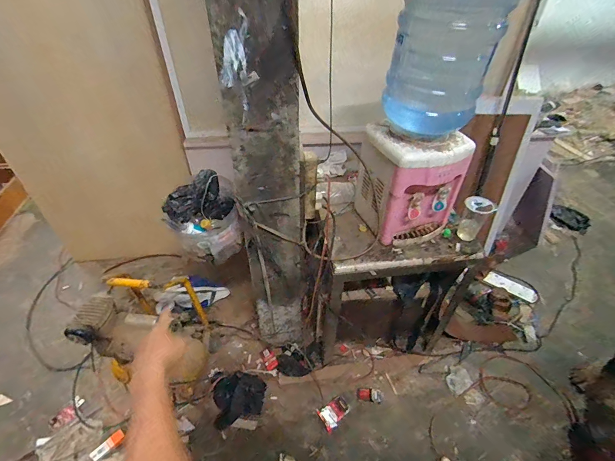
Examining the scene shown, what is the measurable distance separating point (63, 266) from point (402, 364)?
1.988 metres

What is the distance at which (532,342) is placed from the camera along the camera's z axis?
1536 mm

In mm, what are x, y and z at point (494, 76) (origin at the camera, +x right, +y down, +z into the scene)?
(935, -768, 1564)

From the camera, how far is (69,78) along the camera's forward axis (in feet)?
4.399

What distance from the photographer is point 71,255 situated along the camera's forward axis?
1890 millimetres

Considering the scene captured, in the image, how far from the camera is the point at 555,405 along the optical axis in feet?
4.417

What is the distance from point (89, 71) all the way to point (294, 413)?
5.558ft

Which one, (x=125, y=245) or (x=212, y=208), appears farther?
(x=125, y=245)

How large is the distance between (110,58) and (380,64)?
112.7 cm

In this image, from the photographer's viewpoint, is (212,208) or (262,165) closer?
(262,165)

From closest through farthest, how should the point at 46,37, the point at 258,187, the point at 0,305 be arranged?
1. the point at 258,187
2. the point at 46,37
3. the point at 0,305

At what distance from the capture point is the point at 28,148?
1.488 m

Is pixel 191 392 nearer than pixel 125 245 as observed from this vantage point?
Yes

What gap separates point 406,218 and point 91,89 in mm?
1452

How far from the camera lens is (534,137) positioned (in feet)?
5.372

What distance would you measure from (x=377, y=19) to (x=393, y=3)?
10.1cm

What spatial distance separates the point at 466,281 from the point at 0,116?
2369mm

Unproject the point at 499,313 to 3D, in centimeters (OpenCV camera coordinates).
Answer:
(100.0, 43.1, 162.7)

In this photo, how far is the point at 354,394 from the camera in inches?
54.76

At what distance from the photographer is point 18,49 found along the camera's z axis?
1.226 metres

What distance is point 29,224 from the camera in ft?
6.579

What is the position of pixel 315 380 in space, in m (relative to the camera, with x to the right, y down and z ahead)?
(0.034, 0.680, 1.418)

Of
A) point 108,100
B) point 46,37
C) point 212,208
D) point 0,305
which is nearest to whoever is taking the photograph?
point 212,208
